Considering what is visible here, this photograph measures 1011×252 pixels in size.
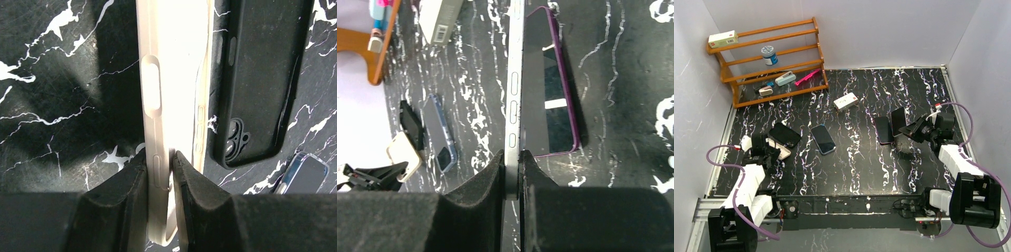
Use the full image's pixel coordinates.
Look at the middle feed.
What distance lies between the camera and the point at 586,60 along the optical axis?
0.638 feet

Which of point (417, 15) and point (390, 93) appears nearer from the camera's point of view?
point (417, 15)

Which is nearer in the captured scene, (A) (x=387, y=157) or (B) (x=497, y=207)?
(B) (x=497, y=207)

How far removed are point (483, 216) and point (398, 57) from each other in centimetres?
66.8

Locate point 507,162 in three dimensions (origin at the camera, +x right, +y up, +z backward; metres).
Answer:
(0.001, -0.019, -0.116)

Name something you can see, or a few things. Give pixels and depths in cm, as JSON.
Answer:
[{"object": "phone", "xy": [514, 90], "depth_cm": 11.4}]

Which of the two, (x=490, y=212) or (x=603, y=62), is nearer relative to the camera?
(x=490, y=212)

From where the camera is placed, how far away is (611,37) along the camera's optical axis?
0.174 meters

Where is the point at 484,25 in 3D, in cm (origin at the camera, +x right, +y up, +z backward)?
(-2.7, 13.4, -30.8)

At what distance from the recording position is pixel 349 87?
80.6cm

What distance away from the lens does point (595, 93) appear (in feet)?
0.628

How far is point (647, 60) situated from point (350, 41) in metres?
0.914

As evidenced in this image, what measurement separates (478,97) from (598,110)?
0.641 feet

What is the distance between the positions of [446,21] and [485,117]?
0.163 meters

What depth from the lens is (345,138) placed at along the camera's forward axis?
2.606ft

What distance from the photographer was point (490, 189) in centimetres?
8.3

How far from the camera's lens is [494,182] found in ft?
0.301

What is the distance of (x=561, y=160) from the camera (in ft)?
0.757
